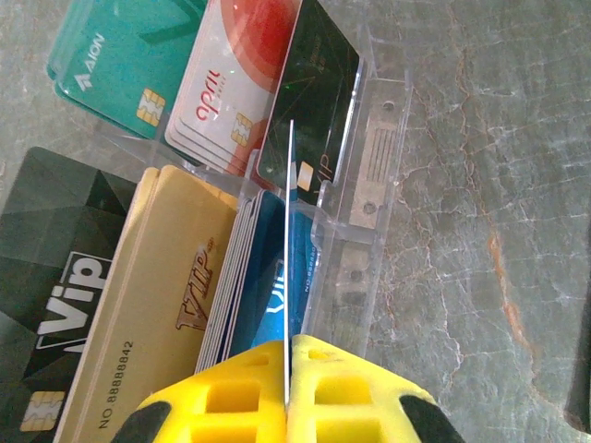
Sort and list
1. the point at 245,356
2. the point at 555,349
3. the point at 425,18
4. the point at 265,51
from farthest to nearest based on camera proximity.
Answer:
1. the point at 425,18
2. the point at 555,349
3. the point at 265,51
4. the point at 245,356

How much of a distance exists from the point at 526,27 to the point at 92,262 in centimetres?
25.3

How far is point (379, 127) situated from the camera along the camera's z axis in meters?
0.21

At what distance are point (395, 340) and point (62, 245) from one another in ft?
0.49

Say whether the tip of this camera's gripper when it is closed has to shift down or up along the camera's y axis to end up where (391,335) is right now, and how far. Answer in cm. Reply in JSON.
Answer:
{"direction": "down", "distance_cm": 2.1}

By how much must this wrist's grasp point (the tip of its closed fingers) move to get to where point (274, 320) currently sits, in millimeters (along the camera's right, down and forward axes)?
(-7, 3, 45)

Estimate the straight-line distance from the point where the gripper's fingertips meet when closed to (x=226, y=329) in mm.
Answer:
32

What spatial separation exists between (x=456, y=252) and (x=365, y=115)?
91mm

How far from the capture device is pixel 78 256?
0.371 feet

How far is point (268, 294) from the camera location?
13.4 centimetres

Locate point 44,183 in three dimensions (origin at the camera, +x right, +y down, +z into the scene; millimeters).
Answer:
(-73, -12, 107)

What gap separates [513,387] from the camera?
0.545ft

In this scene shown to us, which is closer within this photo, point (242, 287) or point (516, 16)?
point (242, 287)

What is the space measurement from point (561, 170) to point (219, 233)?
17.7 cm

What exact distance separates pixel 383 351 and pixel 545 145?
137 millimetres

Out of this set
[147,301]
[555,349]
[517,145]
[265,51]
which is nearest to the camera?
[147,301]

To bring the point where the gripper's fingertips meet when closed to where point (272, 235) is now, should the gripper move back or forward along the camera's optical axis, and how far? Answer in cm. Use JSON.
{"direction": "forward", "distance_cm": 4.0}

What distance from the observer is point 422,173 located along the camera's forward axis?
0.20 meters

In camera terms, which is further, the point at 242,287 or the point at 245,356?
the point at 242,287

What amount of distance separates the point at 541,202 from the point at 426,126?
2.78 inches

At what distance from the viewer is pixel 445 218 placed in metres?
0.19

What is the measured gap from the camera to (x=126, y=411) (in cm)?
10.9

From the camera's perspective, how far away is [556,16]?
0.21 meters

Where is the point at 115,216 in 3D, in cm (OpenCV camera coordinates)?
(-5.8, -0.2, 12.0)

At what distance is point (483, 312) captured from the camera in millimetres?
176

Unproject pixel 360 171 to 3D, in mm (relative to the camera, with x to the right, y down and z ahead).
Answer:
(39, -28, 202)

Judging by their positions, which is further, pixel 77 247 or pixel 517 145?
pixel 517 145
